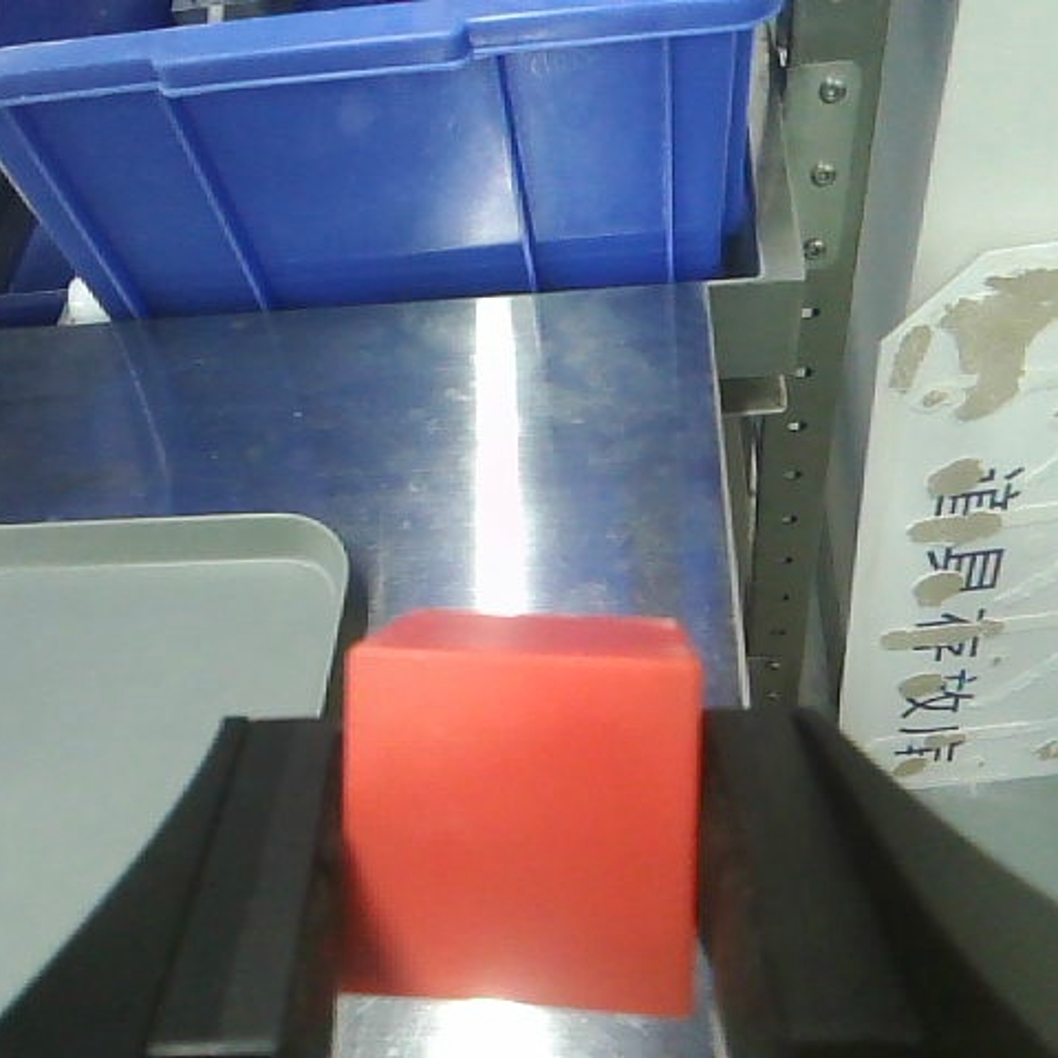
Judging by the image, how wide do you think the red block is? [mm]
=> 33 mm
How far is the red block at [521, 759] located from the grey tray at [25, 684]? [mm]
=> 344 mm
Checking: how far is the red block from my camera right now? [mm]
=> 101 mm
Tell me the distance from the camera to the grey tray at [25, 684]. [mm]
=> 393 mm
